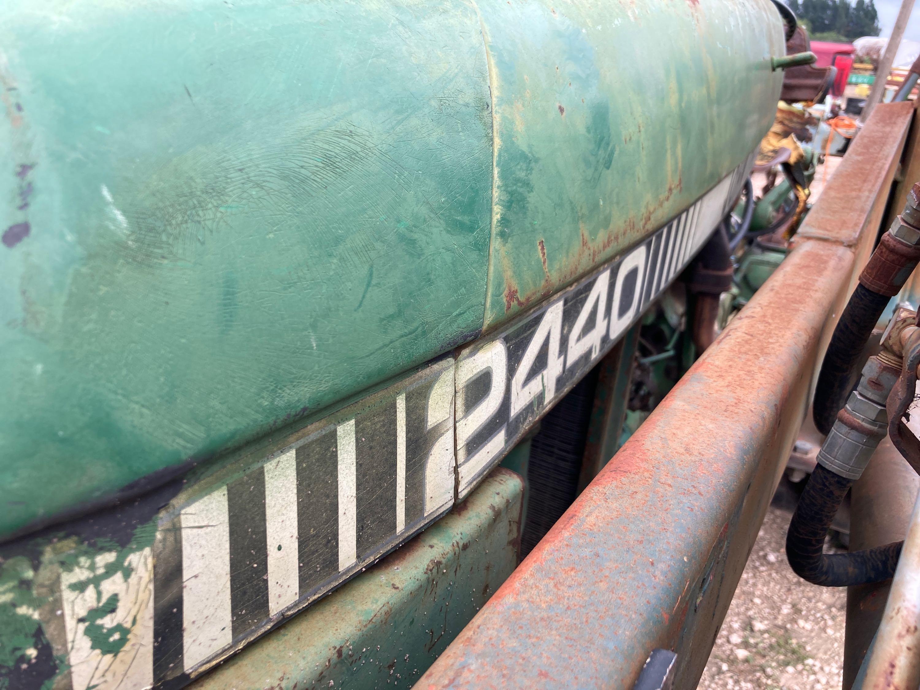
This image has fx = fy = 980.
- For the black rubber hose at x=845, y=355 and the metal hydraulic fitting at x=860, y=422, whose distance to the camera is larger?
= black rubber hose
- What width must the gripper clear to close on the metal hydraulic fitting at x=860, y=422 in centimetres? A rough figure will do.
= 4
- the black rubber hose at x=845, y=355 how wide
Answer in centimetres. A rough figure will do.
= 3
